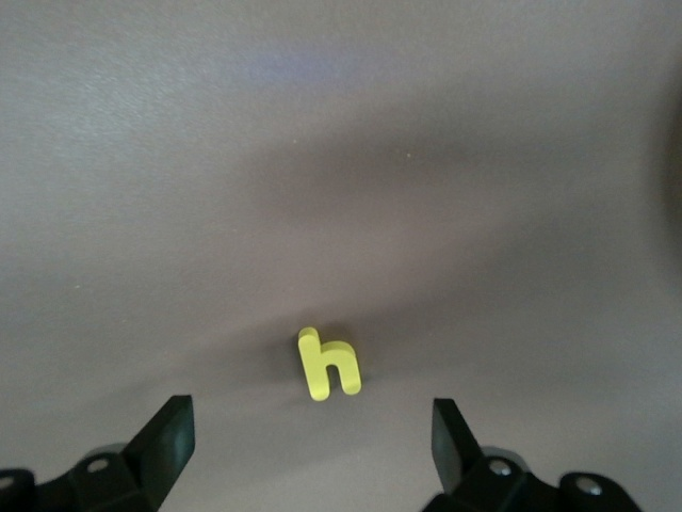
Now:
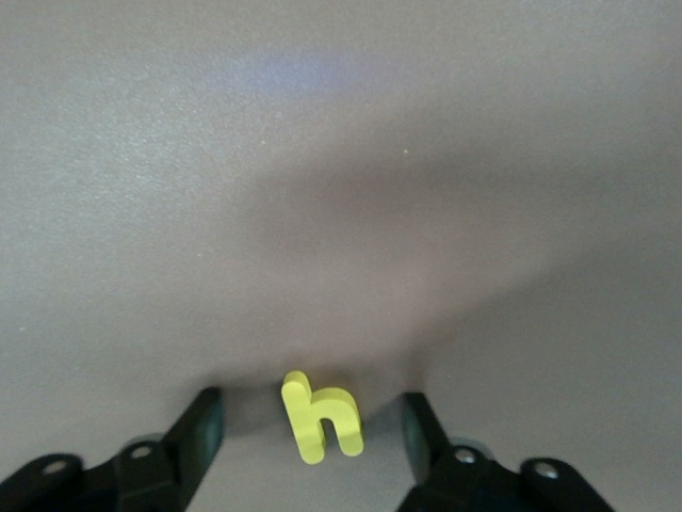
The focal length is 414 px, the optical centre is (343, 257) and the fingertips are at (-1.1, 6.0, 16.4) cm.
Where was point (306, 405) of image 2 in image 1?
[317, 354]
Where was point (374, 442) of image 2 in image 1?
[370, 383]
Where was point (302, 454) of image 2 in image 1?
[312, 392]
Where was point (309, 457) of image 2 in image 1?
[317, 395]
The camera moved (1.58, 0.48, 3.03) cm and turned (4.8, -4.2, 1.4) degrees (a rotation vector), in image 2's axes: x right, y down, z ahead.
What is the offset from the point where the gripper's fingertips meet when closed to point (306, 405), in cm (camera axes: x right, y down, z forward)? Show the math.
Match in image 1: (317, 354)
Lens distortion: small
Without the rotation = (317, 354) rotated by (-4.8, 4.2, -1.4) degrees = (350, 391)
Disparity in x = 350 - 306 = 44 px
Pixels from centre = 350 - 343 = 7 px
Depth = (focal length * move right - pixels from centre * move ahead) / disparity = (414 * 1.58 - 7 * 3.03) / 44 = (654.12 - 21.21) / 44 = 632.91 / 44 = 14.4 cm
Right of the camera = (x - centre x) * depth / focal length = (306 - 343) * 14.4 / 414 = -1.3 cm
Down from the camera = (y - centre y) * depth / focal length = (405 - 257) * 14.4 / 414 = 5.1 cm
From the fingertips = (right, down, depth) - fingertips = (-1.3, 5.1, 14.4) - (-1.1, 6.0, 16.4) = (-0.2, -0.9, -2.0) cm
If I closed now, would that point be between the fingertips? maybe
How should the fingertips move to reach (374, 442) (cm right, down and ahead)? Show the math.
Match in image 1: (370, 383)
Lens distortion: small
Without the rotation = (370, 383) rotated by (-4.8, 4.2, -1.4) degrees = (406, 422)
Disparity in x = 406 - 374 = 32 px
Pixels from centre = 406 - 343 = 63 px
Depth = (focal length * move right - pixels from centre * move ahead) / disparity = (414 * 1.58 - 63 * 3.03) / 32 = (654.12 - 190.89) / 32 = 463.23 / 32 = 14.5 cm
Right of the camera = (x - centre x) * depth / focal length = (374 - 343) * 14.5 / 414 = 1.1 cm
Down from the camera = (y - centre y) * depth / focal length = (442 - 257) * 14.5 / 414 = 6.5 cm
From the fingertips = (right, down, depth) - fingertips = (1.1, 6.5, 14.5) - (-1.1, 6.0, 16.4) = (2.2, 0.5, -1.9) cm
If I closed now, would that point be between the fingertips? maybe
